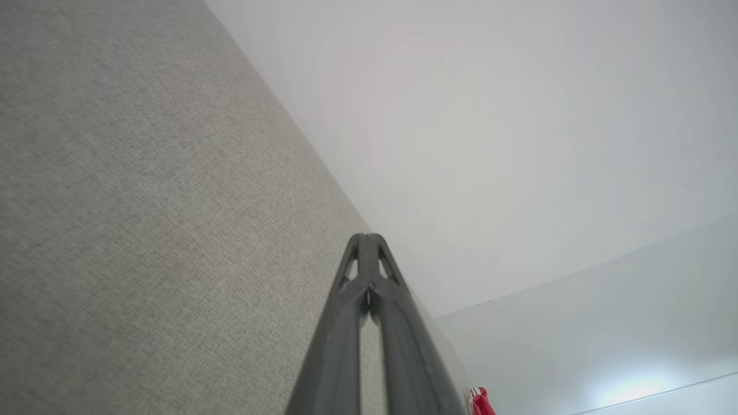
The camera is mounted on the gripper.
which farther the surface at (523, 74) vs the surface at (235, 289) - the surface at (523, 74)
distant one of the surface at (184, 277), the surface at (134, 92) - the surface at (134, 92)
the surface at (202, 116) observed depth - 0.261 metres
